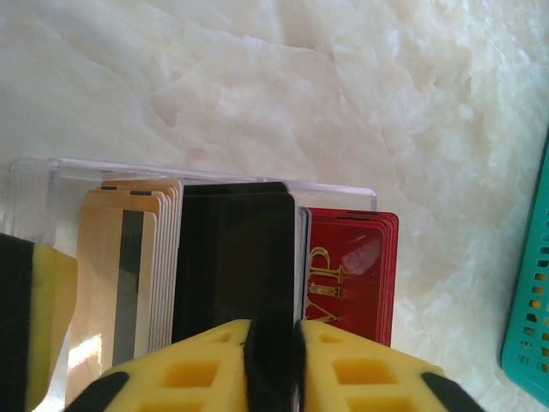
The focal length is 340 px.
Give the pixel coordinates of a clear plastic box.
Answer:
(34, 197)

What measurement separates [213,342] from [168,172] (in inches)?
3.59

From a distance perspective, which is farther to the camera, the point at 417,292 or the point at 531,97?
the point at 531,97

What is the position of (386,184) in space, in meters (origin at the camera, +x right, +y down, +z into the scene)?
(0.069, -0.015, 0.208)

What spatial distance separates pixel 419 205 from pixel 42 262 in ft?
0.69

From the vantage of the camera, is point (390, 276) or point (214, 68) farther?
point (214, 68)

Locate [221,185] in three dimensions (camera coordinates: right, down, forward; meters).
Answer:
(-0.016, -0.007, 0.100)

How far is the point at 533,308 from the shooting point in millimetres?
257

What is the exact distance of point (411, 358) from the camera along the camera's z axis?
0.07 metres

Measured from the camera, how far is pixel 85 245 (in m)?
0.12

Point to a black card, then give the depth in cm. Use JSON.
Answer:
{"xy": [232, 257], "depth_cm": 9.5}

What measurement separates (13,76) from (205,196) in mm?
90

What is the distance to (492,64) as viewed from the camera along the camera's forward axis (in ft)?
0.84

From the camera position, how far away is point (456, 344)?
0.803 ft

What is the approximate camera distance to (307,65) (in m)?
0.18

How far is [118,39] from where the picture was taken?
137 mm

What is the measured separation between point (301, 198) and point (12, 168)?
125 mm

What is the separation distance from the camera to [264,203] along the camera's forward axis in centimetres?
9.3

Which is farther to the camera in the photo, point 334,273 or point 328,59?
point 328,59
